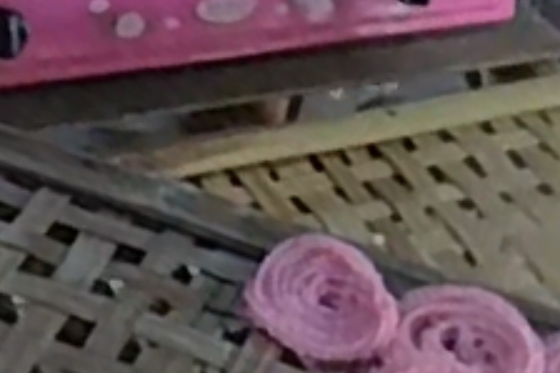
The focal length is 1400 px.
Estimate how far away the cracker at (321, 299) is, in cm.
73.2
